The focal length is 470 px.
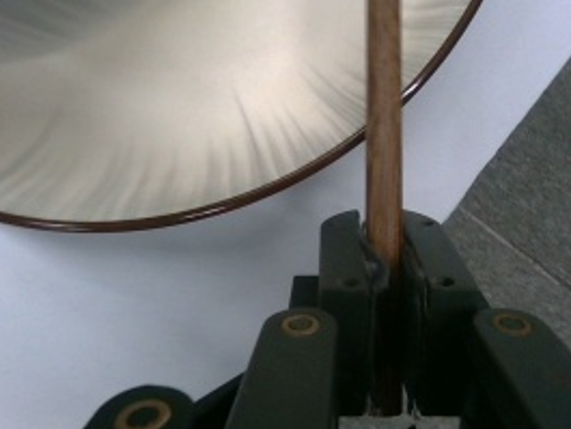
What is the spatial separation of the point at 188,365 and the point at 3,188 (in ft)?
0.217

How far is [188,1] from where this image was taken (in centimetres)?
12.2

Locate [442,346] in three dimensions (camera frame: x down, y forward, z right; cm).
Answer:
(2.2, 7.6, 2.7)

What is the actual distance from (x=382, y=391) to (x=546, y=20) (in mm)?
110

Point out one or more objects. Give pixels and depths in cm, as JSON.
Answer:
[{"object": "thin brown wooden chopstick", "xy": [382, 95], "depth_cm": 9.0}]

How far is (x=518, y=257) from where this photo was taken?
74.6cm

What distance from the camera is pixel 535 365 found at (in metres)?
0.059

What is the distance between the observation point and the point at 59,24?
120 mm

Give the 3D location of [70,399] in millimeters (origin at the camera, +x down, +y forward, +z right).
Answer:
(54, 141, -62)

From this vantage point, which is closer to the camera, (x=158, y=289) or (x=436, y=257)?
(x=436, y=257)

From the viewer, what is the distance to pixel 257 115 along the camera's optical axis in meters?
0.120

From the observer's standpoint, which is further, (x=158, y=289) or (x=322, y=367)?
(x=158, y=289)

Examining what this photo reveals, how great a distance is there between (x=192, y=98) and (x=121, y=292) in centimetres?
5.8

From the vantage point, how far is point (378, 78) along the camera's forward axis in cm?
8.9

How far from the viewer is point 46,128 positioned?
122mm

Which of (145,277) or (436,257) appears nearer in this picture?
(436,257)

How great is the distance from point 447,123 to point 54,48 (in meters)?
0.104

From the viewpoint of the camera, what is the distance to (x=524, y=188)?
74.1cm
